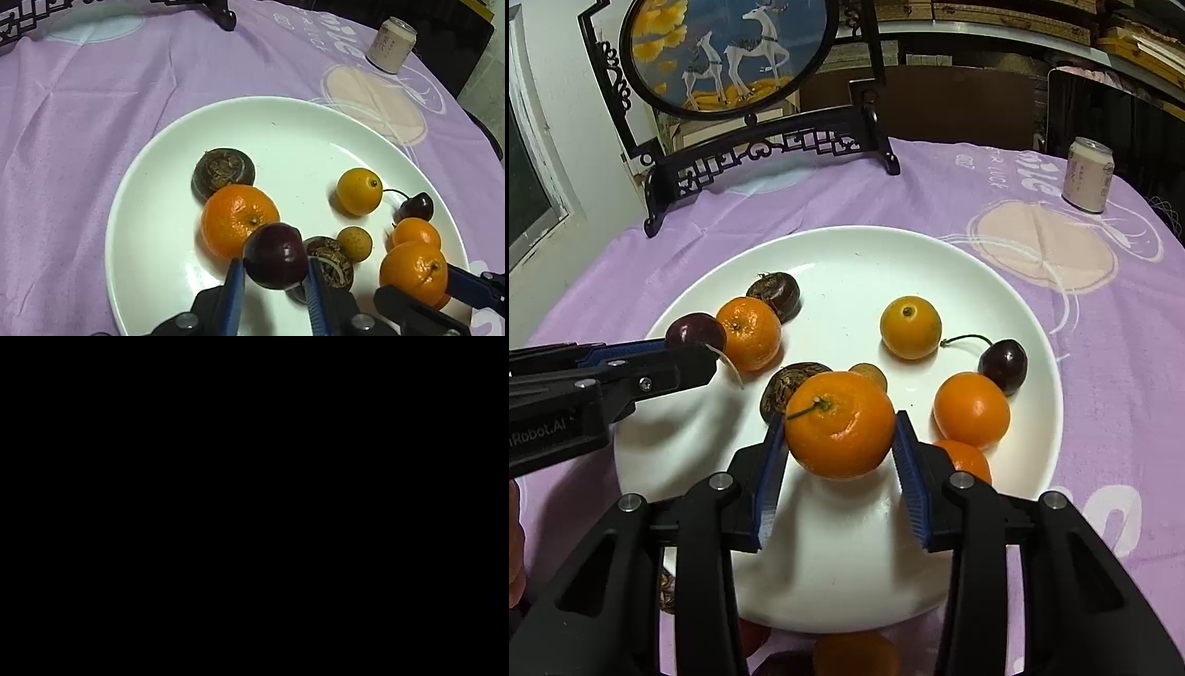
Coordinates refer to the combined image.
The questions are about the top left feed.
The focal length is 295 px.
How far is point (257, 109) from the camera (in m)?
0.229
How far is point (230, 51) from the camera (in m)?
0.337
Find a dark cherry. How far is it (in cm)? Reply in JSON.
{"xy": [276, 254], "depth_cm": 11.0}
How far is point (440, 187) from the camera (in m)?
0.294
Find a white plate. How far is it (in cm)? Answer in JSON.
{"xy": [140, 194], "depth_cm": 15.8}
